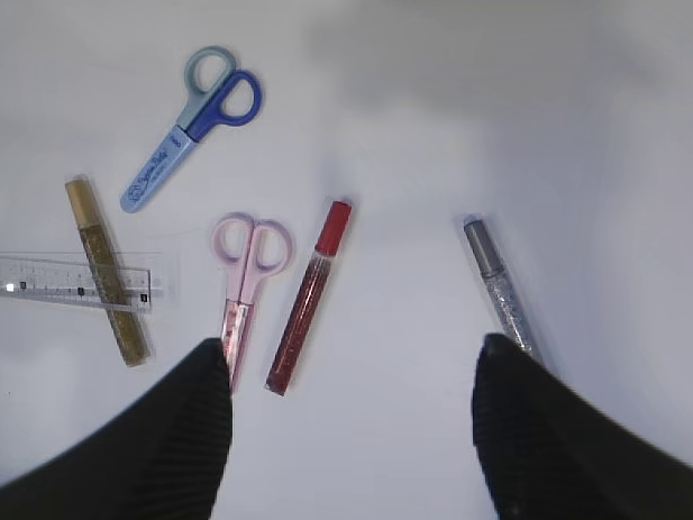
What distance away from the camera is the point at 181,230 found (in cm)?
36.6

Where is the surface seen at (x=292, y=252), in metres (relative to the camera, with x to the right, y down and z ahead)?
(-0.034, -0.005, 0.352)

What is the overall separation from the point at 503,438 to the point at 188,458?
0.181 ft

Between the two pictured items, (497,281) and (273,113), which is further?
(273,113)

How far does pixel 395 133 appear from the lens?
32.6 cm

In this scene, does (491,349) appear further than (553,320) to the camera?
No

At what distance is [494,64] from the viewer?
308 millimetres

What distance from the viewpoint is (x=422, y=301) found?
33.9cm

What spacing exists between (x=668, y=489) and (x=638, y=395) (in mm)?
289

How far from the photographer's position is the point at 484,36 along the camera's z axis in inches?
12.08

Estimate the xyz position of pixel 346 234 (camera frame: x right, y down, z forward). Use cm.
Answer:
(0.0, -1.6, 34.2)

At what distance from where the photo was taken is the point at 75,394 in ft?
1.33

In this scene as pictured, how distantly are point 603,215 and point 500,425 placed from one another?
0.795ft

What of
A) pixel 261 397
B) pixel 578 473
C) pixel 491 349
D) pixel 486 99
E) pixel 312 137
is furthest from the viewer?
pixel 261 397

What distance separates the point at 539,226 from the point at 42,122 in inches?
13.04

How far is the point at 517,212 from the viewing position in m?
0.32

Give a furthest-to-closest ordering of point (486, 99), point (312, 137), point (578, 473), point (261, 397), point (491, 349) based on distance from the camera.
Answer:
point (261, 397), point (312, 137), point (486, 99), point (491, 349), point (578, 473)

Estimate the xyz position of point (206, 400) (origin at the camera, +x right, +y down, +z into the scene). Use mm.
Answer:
(-25, 25, 102)

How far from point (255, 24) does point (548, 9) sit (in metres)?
0.17

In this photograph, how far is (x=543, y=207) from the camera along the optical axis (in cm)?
31.5

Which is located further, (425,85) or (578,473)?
(425,85)

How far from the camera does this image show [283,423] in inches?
14.66

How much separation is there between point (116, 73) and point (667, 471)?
375 mm
